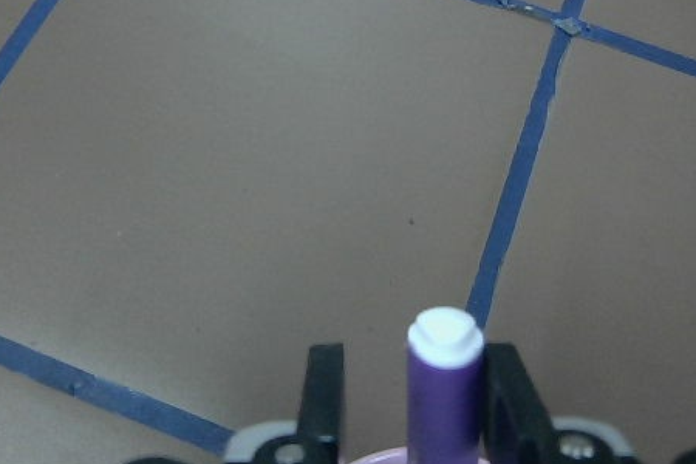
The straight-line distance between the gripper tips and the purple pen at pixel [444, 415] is 0.013 meters.
